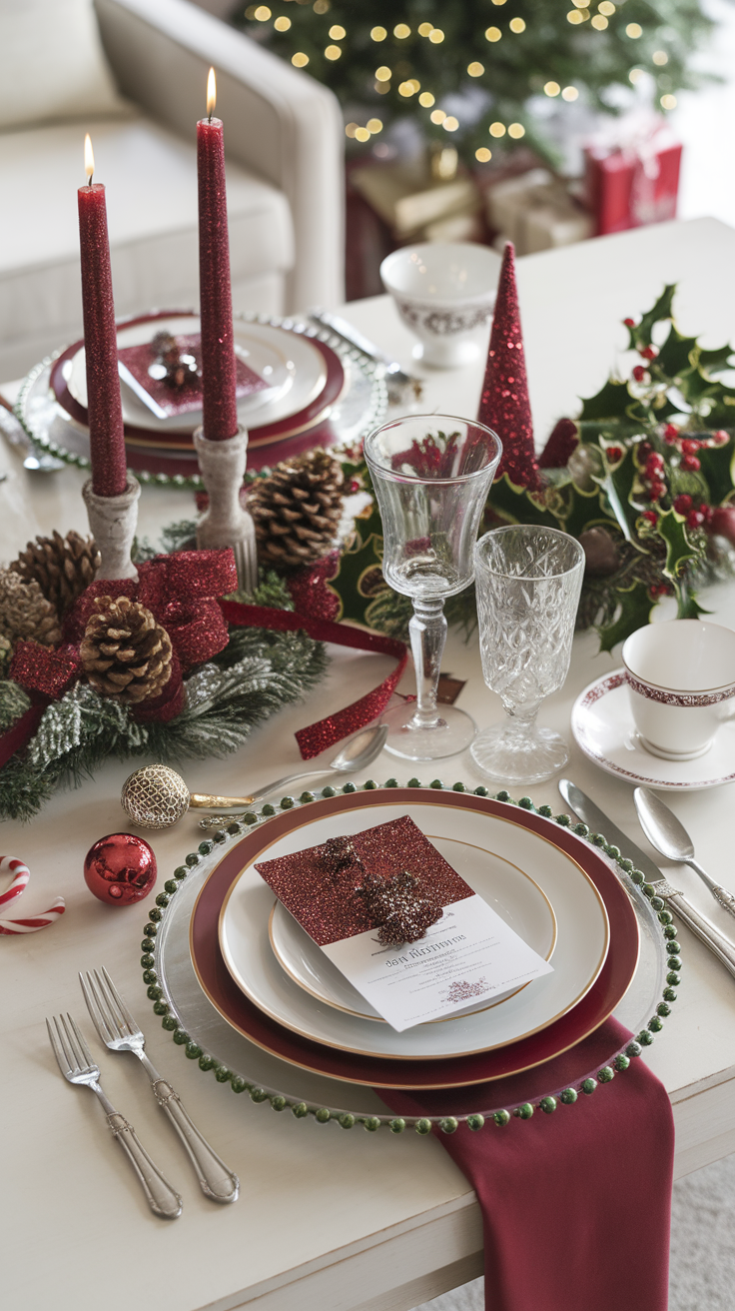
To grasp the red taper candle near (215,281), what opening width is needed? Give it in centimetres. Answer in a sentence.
The width across the red taper candle near (215,281) works out to 1.9 centimetres.
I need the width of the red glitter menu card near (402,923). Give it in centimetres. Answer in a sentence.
The physical width of the red glitter menu card near (402,923) comes out to 9.1 centimetres.
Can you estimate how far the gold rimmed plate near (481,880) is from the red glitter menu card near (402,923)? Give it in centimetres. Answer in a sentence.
Measured point to point, the red glitter menu card near (402,923) and the gold rimmed plate near (481,880) are 7.3 centimetres apart.
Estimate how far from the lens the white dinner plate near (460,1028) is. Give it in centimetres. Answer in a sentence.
The scene depth at the white dinner plate near (460,1028) is 101.1 centimetres.
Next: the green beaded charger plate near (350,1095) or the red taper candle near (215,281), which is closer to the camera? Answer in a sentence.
For the green beaded charger plate near (350,1095) versus the red taper candle near (215,281), closer to the camera is the green beaded charger plate.
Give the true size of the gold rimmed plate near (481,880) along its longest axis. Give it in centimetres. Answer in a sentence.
Measured end to end, the gold rimmed plate near (481,880) is approximately 15.7 centimetres.
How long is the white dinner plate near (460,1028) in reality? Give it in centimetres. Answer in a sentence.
The longest measurement of the white dinner plate near (460,1028) is around 21.7 centimetres.
